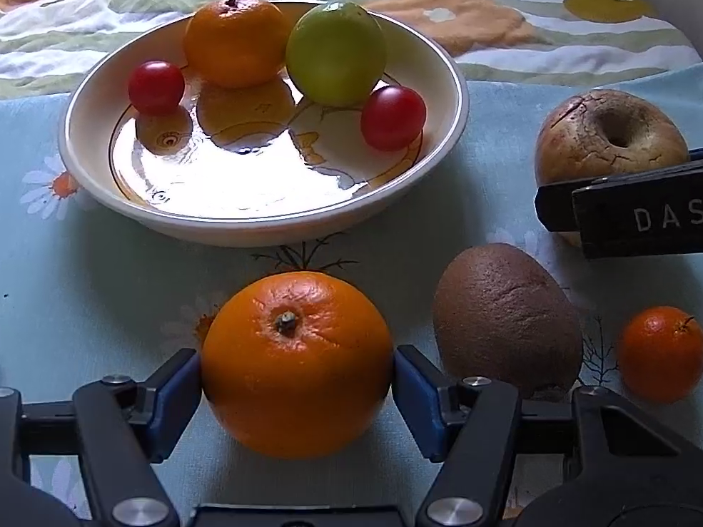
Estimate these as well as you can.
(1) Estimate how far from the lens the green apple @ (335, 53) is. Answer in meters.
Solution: 0.253 m
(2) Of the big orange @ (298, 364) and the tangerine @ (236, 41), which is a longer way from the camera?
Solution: the tangerine
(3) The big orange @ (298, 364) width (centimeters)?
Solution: 5.1 cm
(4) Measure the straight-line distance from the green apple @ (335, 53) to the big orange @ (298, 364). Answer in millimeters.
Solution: 176 mm
